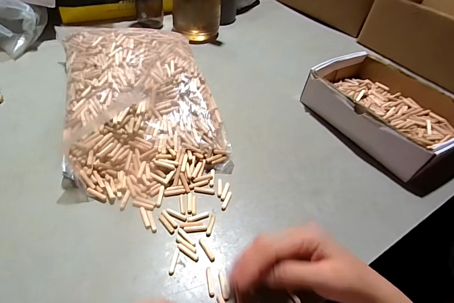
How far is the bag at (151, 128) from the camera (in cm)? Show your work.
Edge pixels: (146, 29), (146, 209)
Actual size ≈ 29.8 cm
Size in the image = 209 − 29 = 180 px
Focal length ≈ 280 px
Depth = focal length × actual size ÷ size in the image = 280 × 29.8 ÷ 180 = 46.4 cm
